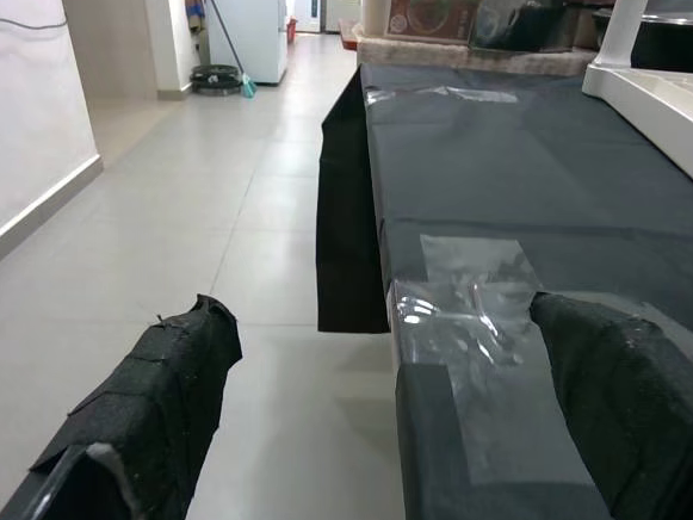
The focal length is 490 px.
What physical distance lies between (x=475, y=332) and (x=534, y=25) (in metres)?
1.064

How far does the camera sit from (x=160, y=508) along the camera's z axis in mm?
71

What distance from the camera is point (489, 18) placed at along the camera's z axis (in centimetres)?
102.1

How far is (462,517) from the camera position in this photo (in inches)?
5.26

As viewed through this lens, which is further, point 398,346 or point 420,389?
point 398,346

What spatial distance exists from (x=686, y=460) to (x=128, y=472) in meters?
0.069

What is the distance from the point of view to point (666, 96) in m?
0.545

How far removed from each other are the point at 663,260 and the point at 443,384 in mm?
166

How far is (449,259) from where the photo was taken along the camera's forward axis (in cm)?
25.0

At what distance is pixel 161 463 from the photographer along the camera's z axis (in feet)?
0.229

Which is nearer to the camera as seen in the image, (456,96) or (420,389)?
(420,389)

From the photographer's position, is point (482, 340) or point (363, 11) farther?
point (363, 11)

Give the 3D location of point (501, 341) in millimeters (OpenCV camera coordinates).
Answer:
(61, 32, 194)

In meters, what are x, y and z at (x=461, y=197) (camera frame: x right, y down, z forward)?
(0.075, -0.040, 0.320)

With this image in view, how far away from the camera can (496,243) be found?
267mm

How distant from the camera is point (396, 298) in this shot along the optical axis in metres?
0.221

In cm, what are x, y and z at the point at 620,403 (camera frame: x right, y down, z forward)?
(4.1, 2.1, 7.2)

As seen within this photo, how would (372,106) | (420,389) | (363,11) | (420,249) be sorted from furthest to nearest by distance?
(363,11) → (372,106) → (420,249) → (420,389)

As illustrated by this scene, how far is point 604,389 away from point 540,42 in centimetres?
118.0

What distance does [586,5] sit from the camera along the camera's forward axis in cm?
107.8

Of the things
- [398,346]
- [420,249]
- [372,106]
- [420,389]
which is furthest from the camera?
[372,106]

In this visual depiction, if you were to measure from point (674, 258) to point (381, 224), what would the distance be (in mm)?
162

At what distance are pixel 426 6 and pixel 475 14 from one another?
0.105m
